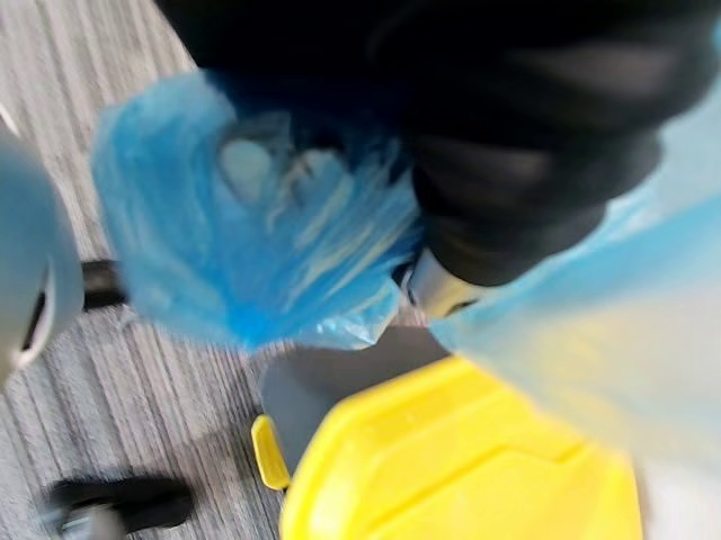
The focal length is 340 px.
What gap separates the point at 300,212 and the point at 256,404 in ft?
1.847

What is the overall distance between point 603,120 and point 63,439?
2.215ft

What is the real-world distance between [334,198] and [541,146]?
0.055m

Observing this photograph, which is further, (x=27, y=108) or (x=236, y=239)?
(x=27, y=108)

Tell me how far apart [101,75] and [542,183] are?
0.683 metres

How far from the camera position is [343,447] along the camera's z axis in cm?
19.9

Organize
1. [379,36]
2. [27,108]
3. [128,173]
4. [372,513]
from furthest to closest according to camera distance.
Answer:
1. [27,108]
2. [372,513]
3. [128,173]
4. [379,36]

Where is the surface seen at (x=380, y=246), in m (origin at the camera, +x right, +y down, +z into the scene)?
(0.003, -0.010, 0.102)

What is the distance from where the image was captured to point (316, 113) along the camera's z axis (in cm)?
8.3

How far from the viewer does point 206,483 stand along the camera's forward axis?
1.790ft

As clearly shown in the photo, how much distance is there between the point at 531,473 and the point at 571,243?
238 mm

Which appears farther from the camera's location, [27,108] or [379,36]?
[27,108]

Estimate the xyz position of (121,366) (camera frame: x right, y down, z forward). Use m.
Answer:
(-0.370, 0.128, 0.503)

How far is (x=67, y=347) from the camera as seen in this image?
0.476 meters

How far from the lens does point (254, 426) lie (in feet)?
1.889

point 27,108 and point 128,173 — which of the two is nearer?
point 128,173

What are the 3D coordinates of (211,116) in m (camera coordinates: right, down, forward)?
(-0.041, -0.041, 0.086)

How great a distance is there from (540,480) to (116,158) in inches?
12.06

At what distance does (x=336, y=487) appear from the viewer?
193 mm

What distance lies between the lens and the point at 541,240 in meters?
0.069

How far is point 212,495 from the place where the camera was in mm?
549

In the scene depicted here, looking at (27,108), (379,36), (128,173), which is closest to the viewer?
(379,36)

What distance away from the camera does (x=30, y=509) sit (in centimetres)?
45.2
